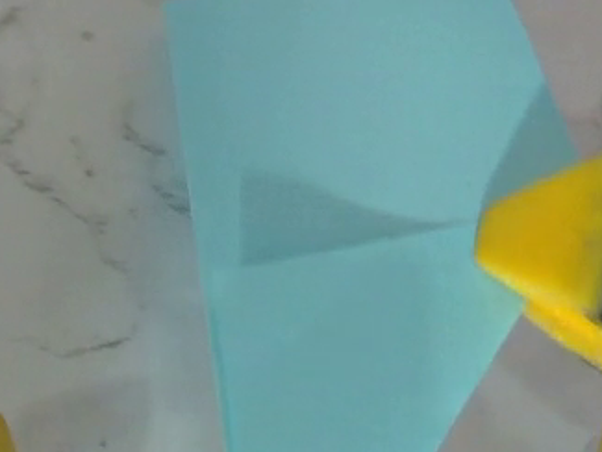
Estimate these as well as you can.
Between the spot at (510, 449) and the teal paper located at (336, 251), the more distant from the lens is the spot at (510, 449).
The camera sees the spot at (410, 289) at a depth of 16.6 cm.
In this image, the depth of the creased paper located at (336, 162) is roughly 18.3 cm.
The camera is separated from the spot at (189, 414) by 19.8 cm.
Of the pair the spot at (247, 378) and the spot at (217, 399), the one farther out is the spot at (217, 399).
